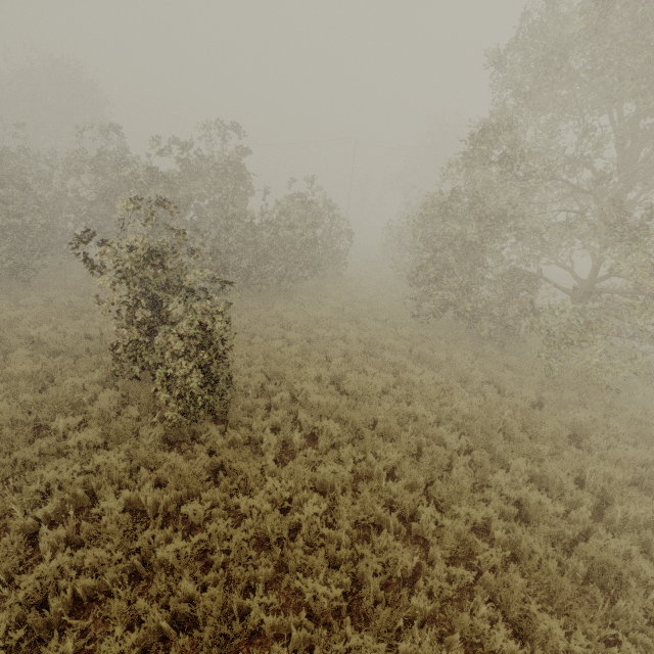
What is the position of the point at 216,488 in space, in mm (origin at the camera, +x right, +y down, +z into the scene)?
(-1928, 2817, 5688)

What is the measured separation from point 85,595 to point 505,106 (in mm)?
16139

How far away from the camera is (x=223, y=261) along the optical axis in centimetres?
1550

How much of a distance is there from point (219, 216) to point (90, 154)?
6.50 meters

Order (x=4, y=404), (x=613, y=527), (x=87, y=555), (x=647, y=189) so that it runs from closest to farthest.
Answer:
1. (x=87, y=555)
2. (x=613, y=527)
3. (x=4, y=404)
4. (x=647, y=189)

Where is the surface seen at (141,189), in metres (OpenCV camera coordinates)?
(-7.31, -5.42, 12.89)

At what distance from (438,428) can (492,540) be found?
228 centimetres

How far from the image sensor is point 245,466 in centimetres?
569

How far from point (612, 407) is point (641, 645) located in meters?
6.75

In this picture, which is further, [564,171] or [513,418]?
[564,171]

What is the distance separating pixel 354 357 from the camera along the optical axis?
10297mm

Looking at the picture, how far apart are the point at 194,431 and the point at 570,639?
22.2ft

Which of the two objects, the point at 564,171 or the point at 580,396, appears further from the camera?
the point at 564,171

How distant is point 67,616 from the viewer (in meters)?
3.88

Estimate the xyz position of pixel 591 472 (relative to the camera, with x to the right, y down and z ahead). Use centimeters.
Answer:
(540, 298, 669)

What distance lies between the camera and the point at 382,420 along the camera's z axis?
782 centimetres

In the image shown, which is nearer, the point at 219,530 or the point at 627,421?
the point at 219,530

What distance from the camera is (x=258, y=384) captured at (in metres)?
8.66

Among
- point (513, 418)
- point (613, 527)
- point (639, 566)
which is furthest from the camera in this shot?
point (513, 418)

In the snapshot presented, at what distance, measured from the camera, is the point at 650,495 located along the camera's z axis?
6.61 m

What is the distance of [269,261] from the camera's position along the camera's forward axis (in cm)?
1600

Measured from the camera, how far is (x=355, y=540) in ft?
16.9
